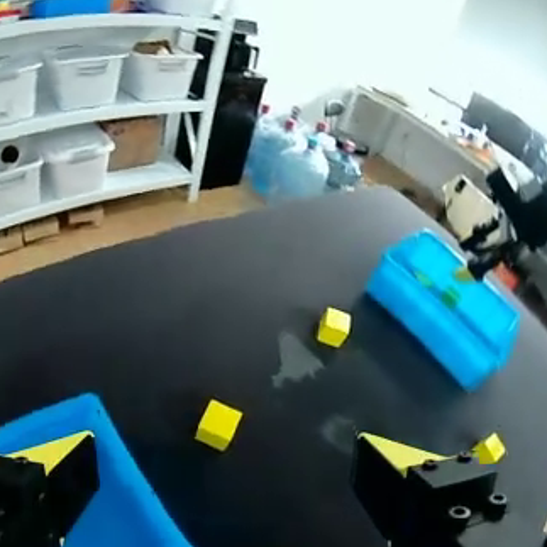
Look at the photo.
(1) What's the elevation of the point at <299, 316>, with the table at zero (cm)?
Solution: 0.0
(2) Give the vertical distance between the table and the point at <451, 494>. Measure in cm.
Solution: 25.0
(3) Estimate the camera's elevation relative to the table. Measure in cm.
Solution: 31.1
